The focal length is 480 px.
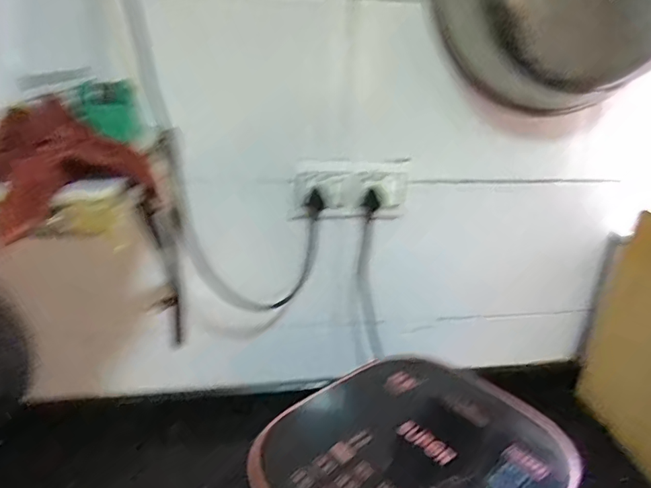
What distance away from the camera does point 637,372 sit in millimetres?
693

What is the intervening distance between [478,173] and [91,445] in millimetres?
788

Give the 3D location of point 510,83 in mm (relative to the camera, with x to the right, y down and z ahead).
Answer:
(233, -203, 608)

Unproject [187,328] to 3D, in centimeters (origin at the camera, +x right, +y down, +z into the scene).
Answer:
(-21.5, 13.1, 74.7)

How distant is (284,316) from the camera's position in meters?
0.764

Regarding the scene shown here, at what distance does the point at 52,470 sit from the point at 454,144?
80.8 cm

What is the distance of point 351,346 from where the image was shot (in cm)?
78.5

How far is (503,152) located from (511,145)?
2.8 centimetres

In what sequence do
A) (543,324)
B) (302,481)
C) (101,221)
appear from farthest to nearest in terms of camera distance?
1. (543,324)
2. (302,481)
3. (101,221)

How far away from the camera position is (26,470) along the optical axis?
27.94 inches

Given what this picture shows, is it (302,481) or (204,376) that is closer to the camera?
(302,481)

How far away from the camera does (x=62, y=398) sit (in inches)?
29.09

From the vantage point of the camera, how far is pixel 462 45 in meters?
0.608

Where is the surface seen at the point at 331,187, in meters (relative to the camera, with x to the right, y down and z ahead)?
(0.008, -0.081, 0.693)

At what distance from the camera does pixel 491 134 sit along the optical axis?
2.444ft

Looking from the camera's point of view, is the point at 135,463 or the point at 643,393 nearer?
the point at 643,393

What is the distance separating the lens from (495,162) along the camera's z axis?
0.827 m

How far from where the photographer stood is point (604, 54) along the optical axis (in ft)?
1.846

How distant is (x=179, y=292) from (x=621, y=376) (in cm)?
66.3

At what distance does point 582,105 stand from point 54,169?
23.72 inches

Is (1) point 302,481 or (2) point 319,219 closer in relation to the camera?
(1) point 302,481

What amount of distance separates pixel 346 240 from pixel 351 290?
0.283 ft

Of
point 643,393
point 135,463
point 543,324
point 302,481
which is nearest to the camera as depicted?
point 302,481
